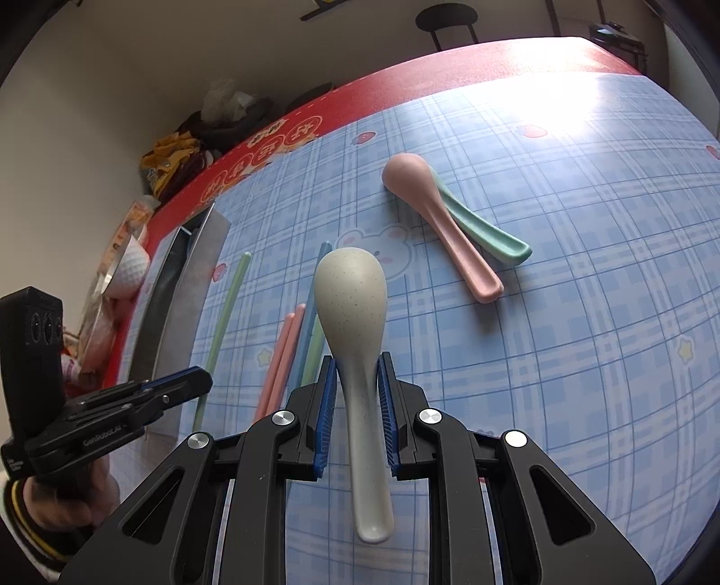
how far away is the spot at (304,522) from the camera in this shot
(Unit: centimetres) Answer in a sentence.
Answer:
Looking through the camera, the spot at (304,522) is about 12.7 centimeters away.
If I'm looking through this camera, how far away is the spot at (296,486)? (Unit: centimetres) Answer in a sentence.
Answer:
The spot at (296,486) lies at roughly 14.2 centimeters from the camera.
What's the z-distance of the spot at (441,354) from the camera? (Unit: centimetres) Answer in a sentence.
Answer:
From where the picture was taken, the spot at (441,354) is about 14.1 centimeters away.
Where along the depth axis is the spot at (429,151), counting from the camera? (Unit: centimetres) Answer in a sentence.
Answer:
The image puts the spot at (429,151) at a depth of 21.6 centimeters.
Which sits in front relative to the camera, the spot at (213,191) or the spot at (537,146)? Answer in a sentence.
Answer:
Of the two, the spot at (213,191) and the spot at (537,146), the one nearest the camera is the spot at (537,146).
